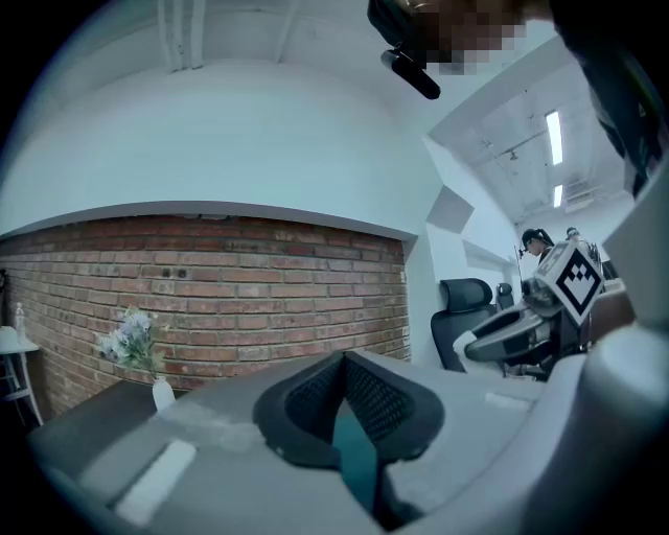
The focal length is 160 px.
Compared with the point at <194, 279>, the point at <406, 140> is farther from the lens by 325 mm.
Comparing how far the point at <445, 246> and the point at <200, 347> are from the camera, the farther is the point at <445, 246>.
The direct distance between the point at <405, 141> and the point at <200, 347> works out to 1457 mm.
